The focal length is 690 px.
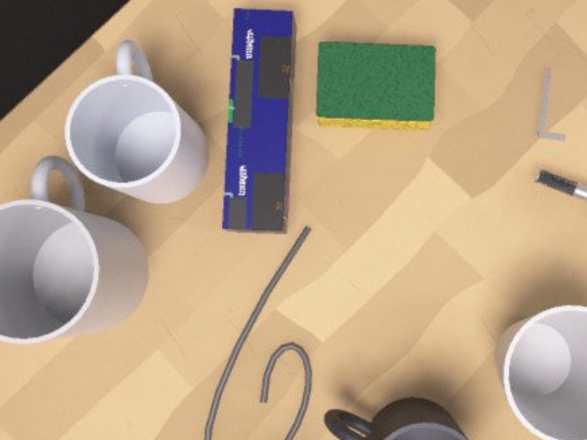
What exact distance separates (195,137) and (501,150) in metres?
0.24

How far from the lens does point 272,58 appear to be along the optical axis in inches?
20.83

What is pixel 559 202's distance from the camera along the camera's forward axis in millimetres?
533

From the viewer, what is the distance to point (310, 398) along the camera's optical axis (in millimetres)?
537

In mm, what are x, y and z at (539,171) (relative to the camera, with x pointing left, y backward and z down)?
(-190, -518, -38)

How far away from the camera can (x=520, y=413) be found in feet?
1.39

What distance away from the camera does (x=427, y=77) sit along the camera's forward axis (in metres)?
0.52

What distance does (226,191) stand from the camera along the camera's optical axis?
0.52 m

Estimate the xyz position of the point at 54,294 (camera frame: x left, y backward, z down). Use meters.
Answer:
(0.182, -0.559, 0.057)

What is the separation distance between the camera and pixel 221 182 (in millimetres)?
559

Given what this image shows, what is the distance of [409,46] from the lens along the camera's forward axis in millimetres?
519

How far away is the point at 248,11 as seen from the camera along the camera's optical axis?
53.4 centimetres

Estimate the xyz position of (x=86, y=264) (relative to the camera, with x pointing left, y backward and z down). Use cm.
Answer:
(15.8, -55.9, 3.5)
